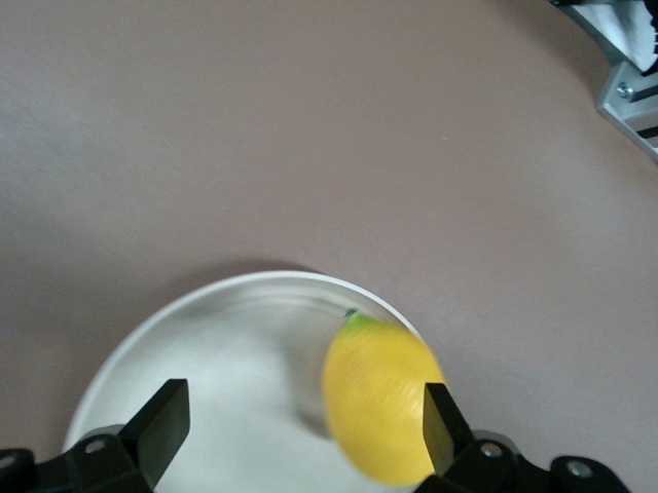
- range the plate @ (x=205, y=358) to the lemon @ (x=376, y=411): 0.09 m
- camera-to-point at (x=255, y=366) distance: 0.22 m
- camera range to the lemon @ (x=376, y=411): 0.19 m
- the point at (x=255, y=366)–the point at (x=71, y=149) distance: 0.15 m
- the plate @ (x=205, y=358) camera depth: 0.21 m
